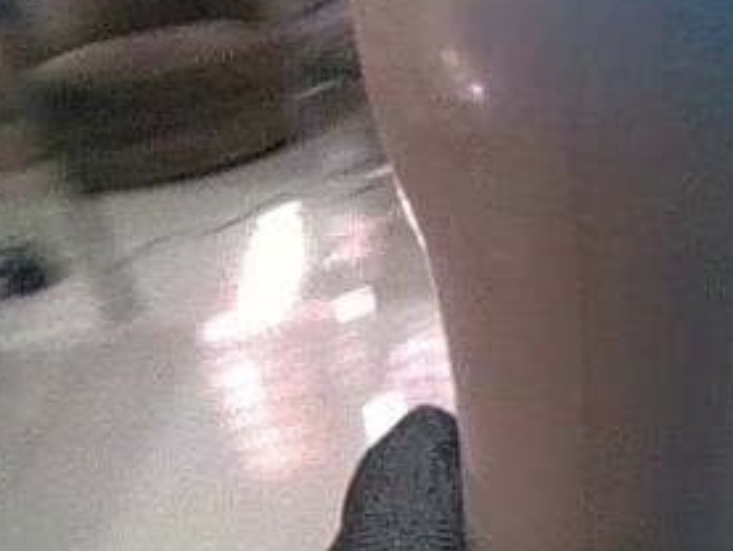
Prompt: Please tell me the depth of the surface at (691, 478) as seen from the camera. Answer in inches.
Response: 2.2 in.

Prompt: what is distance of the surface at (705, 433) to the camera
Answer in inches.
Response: 2.2 in.

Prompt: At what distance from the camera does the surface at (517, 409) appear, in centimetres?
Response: 5.8 cm.

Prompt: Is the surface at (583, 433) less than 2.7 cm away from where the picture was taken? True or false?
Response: False.

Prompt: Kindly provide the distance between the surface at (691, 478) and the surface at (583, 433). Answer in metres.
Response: 0.007 m.

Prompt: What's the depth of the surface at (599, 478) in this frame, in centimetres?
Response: 5.7 cm.

